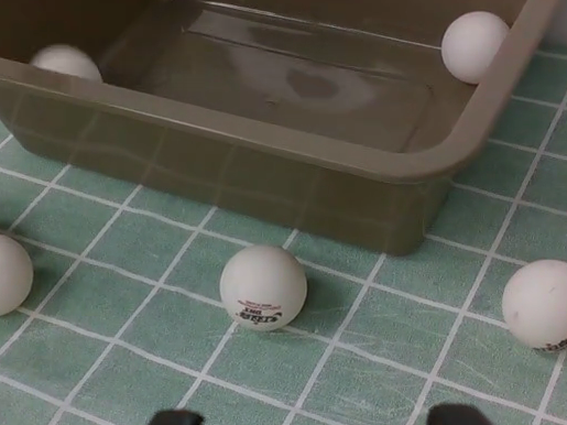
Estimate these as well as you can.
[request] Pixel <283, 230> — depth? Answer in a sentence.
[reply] Seen from the camera, pixel <283, 230> lies at a depth of 51.4 centimetres.
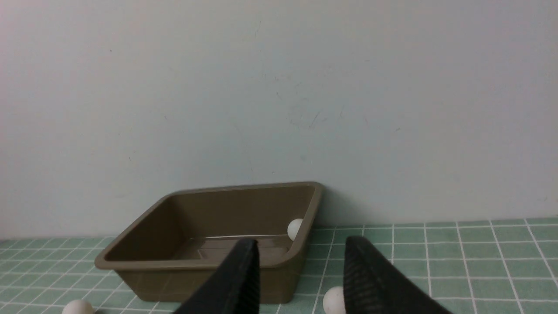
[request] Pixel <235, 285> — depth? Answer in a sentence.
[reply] Seen from the camera, pixel <235, 285> lies at a depth of 8.6 centimetres.
